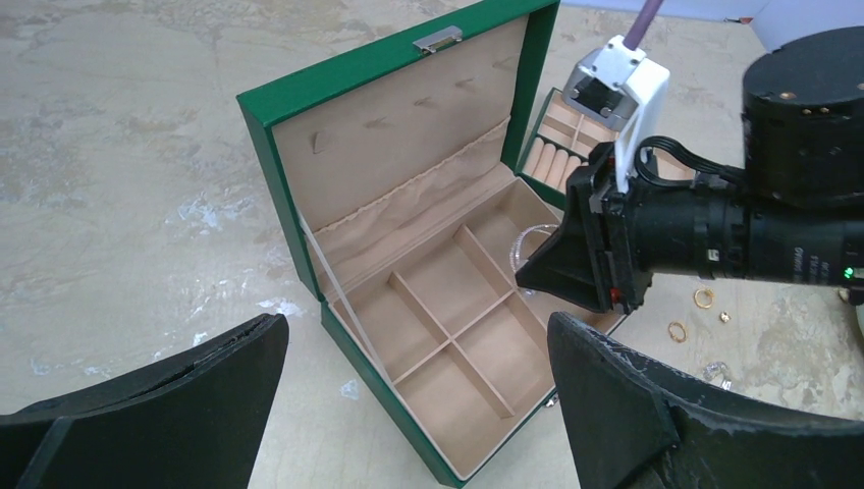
Sideways, where's the box located at (377, 367) compared to the fingertips? Report lengths in centimeters. Format: JSON Positive means right. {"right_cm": -3.7}
How far must the end effector move forward until its tips are level with the box located at (377, 367)? Report lengths in centimeters. Format: JSON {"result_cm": 7.2}
